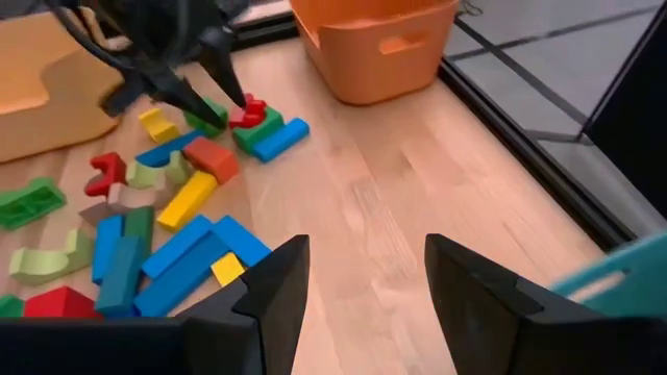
- three-part end effector move to the red block located at 60,302: left 22 cm, down 11 cm, forward 11 cm
- fingertip-to-yellow block located at 183,206 distance: 31 cm
- fingertip advance needed to reach the green block located at 248,135: 31 cm
